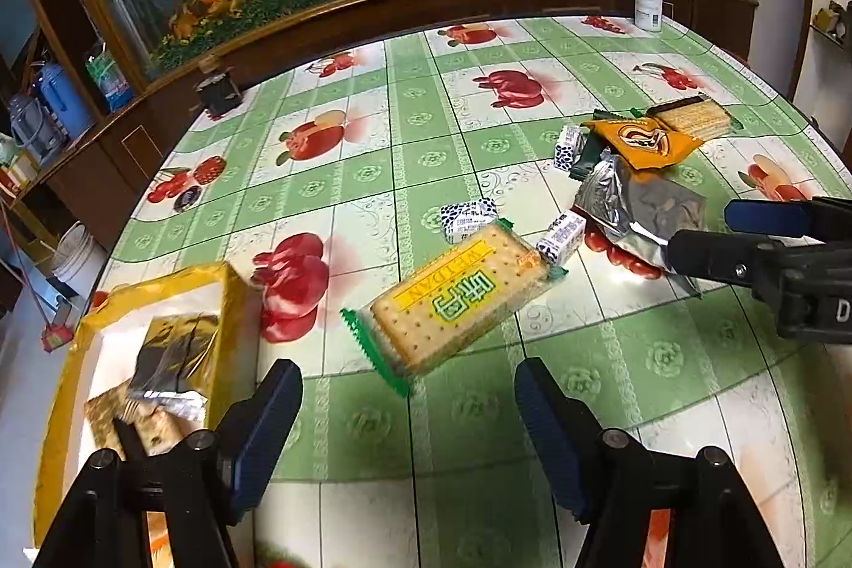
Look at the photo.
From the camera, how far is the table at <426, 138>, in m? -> 0.308 m
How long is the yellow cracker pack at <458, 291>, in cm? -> 10.2 cm
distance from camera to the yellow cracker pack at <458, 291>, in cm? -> 18.5 cm
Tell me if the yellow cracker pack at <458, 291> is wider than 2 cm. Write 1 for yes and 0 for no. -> 1
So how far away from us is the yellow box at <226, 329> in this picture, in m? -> 0.180 m
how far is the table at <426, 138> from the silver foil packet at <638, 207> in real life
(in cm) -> 18.6 cm
